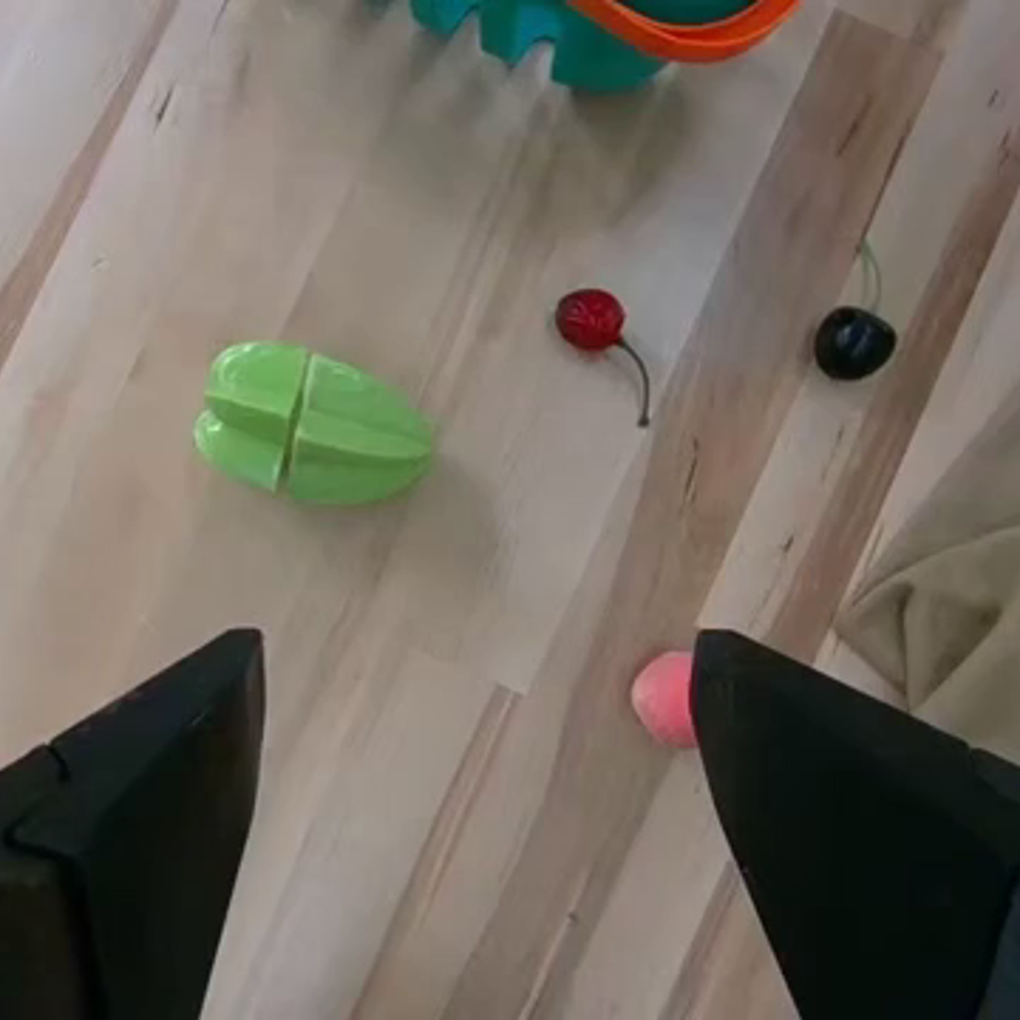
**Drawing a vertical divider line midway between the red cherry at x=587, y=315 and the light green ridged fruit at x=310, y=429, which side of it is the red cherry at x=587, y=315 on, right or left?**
Right.

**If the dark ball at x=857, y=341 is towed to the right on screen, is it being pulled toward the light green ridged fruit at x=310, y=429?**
No.

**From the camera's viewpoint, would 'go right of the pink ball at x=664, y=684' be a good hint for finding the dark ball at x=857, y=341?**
Yes.

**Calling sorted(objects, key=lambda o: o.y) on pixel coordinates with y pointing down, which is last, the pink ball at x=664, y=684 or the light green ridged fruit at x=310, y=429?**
The pink ball.

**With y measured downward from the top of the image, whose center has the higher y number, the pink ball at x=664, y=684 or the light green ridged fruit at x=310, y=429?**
The pink ball.

